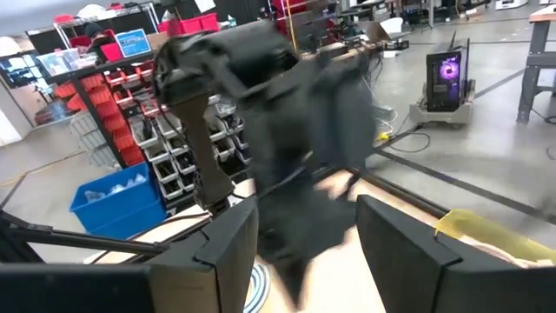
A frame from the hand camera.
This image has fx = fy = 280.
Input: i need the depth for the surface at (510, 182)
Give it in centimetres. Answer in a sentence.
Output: The surface at (510, 182) is at a depth of 177.8 cm.
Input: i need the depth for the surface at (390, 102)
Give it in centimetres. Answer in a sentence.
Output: The surface at (390, 102) is at a depth of 324.9 cm.
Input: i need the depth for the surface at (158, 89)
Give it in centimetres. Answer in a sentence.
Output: The surface at (158, 89) is at a depth of 43.2 cm.
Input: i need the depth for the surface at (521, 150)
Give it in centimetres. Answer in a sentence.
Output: The surface at (521, 150) is at a depth of 201.4 cm.
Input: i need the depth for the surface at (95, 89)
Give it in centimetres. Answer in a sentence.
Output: The surface at (95, 89) is at a depth of 217.5 cm.
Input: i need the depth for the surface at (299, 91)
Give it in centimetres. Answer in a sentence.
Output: The surface at (299, 91) is at a depth of 18.7 cm.
